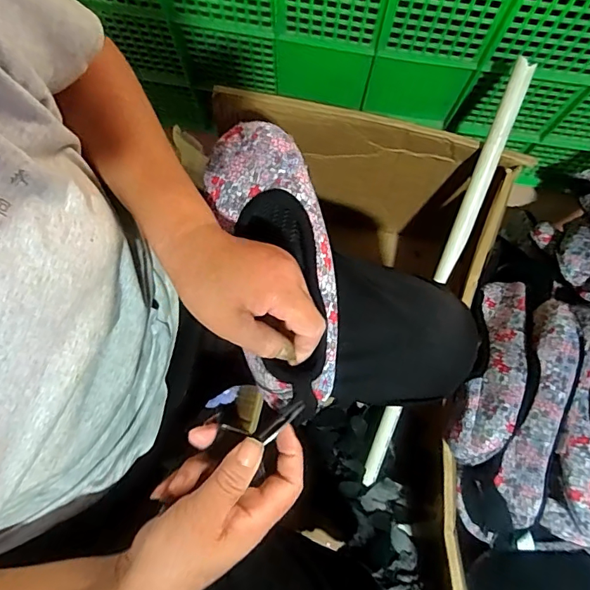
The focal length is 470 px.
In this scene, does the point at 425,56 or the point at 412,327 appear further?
the point at 425,56

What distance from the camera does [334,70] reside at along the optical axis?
27.15 inches

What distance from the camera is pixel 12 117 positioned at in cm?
24.9

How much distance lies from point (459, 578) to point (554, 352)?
269 mm

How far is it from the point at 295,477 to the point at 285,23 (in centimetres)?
56.9

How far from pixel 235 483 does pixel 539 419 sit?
1.191ft

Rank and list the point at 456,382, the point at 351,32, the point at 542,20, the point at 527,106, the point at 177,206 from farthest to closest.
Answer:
the point at 527,106 > the point at 351,32 > the point at 542,20 > the point at 456,382 > the point at 177,206

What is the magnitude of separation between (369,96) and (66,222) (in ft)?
1.880

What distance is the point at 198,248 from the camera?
1.070 feet

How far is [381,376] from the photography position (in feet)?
1.437

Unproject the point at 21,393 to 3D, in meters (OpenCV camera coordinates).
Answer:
(-0.171, 0.062, 0.292)

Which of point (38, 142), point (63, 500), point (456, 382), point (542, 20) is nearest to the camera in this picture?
point (38, 142)

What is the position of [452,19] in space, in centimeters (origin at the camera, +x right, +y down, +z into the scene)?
(19.4, -33.9, 57.1)

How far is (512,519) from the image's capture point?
1.640 ft

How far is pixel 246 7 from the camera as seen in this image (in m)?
0.608

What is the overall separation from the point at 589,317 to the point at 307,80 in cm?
52.3

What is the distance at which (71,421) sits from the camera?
1.140 feet

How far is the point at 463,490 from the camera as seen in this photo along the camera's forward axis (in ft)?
2.088

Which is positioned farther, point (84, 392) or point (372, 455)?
point (372, 455)

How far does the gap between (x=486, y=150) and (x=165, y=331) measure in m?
0.466

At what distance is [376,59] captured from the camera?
0.647 metres

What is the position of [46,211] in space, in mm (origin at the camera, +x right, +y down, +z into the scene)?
(-151, -51, 281)

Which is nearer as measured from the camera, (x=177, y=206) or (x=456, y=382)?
(x=177, y=206)
